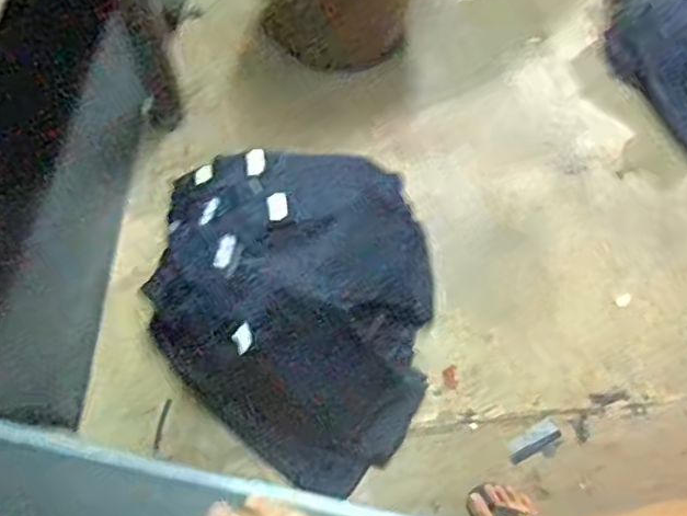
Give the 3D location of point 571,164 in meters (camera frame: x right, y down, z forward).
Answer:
(0.527, -0.212, 1.696)

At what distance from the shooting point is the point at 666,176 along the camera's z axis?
1746 millimetres

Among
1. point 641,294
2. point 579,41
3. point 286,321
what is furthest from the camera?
point 579,41

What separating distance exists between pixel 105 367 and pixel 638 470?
1109 mm

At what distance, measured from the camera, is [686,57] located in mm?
1857

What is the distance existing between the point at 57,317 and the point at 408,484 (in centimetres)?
78.0

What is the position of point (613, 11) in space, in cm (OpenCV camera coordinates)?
(67.8, -61.9, 188.1)

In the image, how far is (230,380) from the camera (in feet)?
4.395

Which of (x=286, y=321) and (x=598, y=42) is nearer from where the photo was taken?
(x=286, y=321)

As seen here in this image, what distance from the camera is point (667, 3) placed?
1832 mm

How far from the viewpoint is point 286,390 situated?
4.412 ft

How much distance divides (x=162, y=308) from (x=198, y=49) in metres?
0.700

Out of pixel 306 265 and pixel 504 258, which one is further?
pixel 504 258

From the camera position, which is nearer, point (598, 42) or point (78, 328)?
point (78, 328)

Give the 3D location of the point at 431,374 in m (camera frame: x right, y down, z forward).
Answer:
(0.179, 0.243, 1.455)

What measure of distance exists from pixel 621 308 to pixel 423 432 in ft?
1.807

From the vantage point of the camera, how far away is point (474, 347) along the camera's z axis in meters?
1.492

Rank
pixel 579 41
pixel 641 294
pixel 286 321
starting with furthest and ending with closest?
pixel 579 41, pixel 641 294, pixel 286 321

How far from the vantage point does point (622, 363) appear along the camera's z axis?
1.591 meters

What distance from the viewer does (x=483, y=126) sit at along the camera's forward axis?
5.575 feet

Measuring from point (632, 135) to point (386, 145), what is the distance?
1.922 feet

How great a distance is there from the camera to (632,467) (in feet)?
4.707

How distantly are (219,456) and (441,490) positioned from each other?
453 mm
